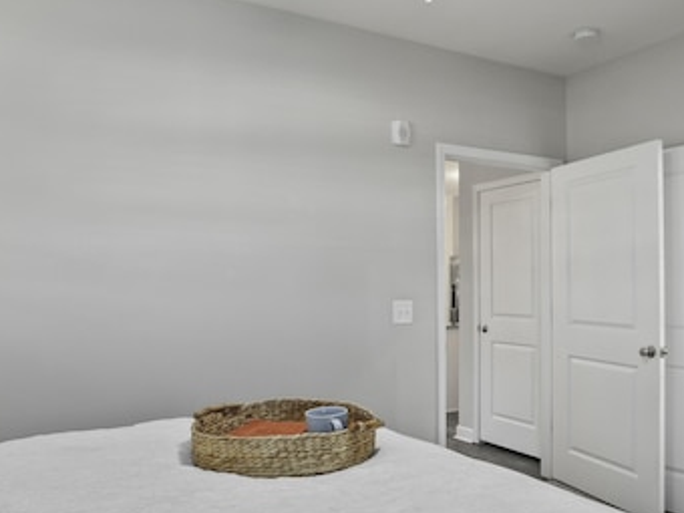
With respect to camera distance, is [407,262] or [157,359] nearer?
[157,359]

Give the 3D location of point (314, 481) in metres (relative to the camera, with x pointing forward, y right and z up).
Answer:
(1.43, -0.06, -0.53)

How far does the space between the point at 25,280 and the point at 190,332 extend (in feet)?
2.28

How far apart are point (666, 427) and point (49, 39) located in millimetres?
3539

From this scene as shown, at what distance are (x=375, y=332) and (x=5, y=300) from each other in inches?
67.1

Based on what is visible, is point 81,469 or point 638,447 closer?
point 81,469

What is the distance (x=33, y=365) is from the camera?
2.64 meters

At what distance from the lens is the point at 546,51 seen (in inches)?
147

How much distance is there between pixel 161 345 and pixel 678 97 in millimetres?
3016

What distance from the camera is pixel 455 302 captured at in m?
6.44

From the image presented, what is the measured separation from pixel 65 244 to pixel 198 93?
91cm

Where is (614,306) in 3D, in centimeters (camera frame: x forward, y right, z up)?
(336, 149, -28)

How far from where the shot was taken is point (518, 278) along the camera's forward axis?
462 cm

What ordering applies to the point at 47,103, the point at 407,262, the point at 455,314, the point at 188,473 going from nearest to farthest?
the point at 188,473
the point at 47,103
the point at 407,262
the point at 455,314

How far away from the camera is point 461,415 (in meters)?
5.05

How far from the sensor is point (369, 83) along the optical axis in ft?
11.4

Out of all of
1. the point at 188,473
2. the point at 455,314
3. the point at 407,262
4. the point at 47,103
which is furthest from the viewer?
the point at 455,314

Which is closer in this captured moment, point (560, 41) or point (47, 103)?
point (47, 103)

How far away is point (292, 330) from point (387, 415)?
0.71m

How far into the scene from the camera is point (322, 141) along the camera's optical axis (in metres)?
3.30

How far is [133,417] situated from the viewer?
2.79 m

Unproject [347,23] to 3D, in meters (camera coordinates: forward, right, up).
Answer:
(3.40, 0.04, 1.18)

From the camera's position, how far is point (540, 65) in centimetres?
395
